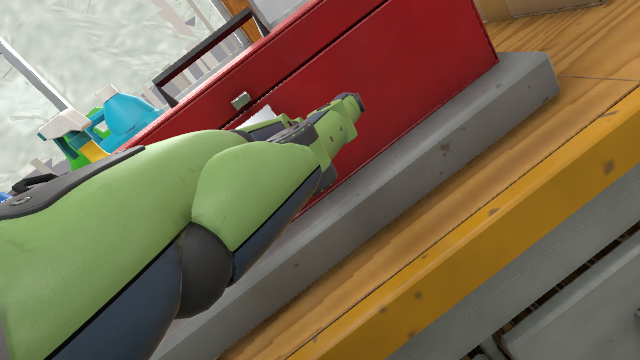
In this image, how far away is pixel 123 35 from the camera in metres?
8.60

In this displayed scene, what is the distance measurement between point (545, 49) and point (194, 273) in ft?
1.43

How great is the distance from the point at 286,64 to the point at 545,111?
21.7 centimetres

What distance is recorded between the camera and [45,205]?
2.47 inches

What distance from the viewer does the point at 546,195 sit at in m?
0.26

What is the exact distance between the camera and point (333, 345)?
10.02 inches

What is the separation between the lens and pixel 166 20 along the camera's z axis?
368.06 inches

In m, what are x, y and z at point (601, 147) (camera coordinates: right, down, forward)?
(0.194, -0.022, 0.257)

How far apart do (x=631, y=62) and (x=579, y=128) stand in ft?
0.27

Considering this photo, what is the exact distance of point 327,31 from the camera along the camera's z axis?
0.932 ft

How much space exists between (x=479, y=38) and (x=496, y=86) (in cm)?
4.8

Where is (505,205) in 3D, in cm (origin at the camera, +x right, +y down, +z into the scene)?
(12.8, 1.8, 25.6)

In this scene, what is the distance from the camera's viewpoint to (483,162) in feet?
1.01

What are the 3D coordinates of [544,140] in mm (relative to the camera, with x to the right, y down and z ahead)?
(171, -30, 283)

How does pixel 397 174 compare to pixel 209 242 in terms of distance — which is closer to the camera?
pixel 209 242

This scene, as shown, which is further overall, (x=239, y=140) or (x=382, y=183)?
(x=382, y=183)

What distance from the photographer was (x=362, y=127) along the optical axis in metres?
0.32

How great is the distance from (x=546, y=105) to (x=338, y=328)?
0.823 ft

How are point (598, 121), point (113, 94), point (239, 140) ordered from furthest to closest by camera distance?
1. point (113, 94)
2. point (598, 121)
3. point (239, 140)

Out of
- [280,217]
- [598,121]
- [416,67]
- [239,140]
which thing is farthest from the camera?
[416,67]

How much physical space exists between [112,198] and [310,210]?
0.26m

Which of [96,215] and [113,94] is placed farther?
[113,94]

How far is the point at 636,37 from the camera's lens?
1.029 feet
